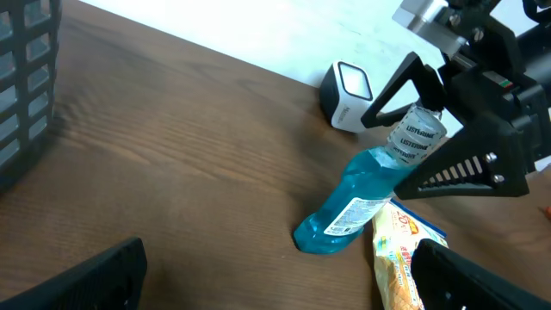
[INFO] more distant: the spot at (323, 232) or the spot at (132, 110): spot at (132, 110)
[INFO] nearest to cam (the spot at (170, 152)|the spot at (179, 41)): spot at (170, 152)
[INFO] farther item, the bottle at (362, 200) vs the spot at (500, 13): spot at (500, 13)
